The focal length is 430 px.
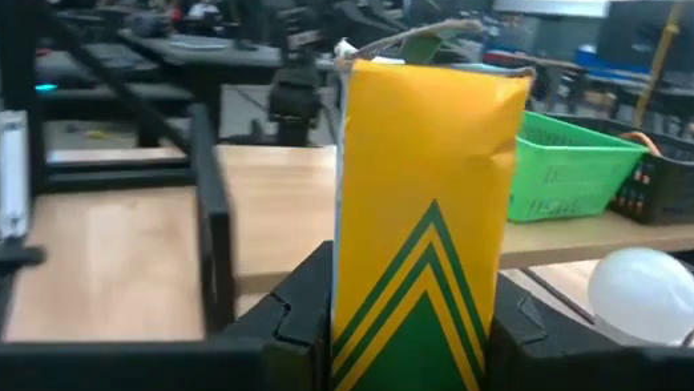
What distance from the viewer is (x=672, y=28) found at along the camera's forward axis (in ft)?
8.537

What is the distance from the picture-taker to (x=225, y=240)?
182 mm

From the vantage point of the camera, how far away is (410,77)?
0.063 m

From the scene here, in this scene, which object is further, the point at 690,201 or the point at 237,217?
the point at 690,201

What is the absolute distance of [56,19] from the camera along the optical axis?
0.493 metres

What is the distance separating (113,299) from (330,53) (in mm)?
322

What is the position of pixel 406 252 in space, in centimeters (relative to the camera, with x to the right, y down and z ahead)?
(0.9, 0.9, 6.6)

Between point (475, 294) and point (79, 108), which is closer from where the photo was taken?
point (475, 294)

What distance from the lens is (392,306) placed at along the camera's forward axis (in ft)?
0.221

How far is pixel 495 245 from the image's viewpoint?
0.067m

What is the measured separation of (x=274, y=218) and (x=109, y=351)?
0.721 feet

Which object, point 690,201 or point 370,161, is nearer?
point 370,161

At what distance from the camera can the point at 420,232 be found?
0.066 metres

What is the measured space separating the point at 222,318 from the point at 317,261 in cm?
12.6

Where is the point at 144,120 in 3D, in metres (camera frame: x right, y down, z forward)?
(-0.271, -0.101, 0.577)

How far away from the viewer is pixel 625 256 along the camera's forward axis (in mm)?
266

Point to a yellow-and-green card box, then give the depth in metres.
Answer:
(420, 229), 0.066 metres

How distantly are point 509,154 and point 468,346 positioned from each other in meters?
0.031
